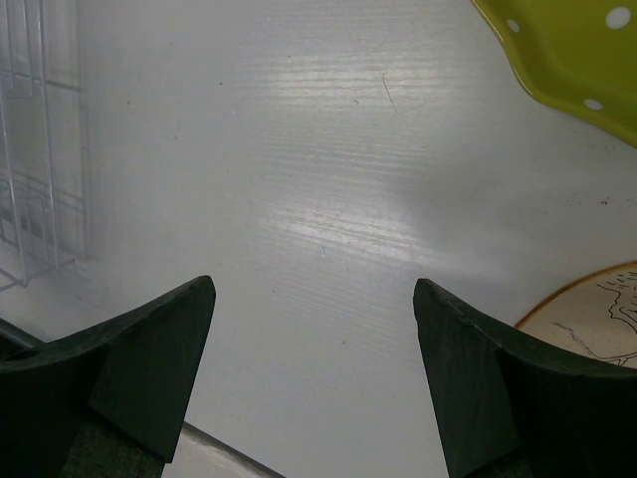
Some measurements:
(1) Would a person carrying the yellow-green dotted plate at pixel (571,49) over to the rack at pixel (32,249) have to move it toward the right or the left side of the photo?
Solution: left
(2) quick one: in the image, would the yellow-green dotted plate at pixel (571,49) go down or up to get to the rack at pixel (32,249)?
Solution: down
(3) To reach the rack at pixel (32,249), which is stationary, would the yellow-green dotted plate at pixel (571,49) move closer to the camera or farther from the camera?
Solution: farther
